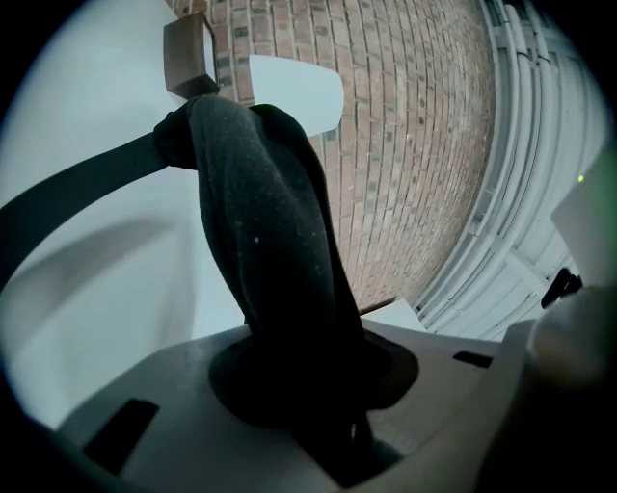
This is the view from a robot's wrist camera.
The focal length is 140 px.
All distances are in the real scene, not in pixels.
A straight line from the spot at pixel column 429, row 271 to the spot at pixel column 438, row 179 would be 106.2 cm long.
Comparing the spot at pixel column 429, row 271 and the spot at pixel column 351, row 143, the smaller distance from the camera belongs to the spot at pixel column 351, row 143.
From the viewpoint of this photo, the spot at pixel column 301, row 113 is 21.6 cm away.
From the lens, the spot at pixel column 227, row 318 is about 33.8 cm away.
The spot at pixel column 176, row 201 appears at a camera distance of 23.2 cm.
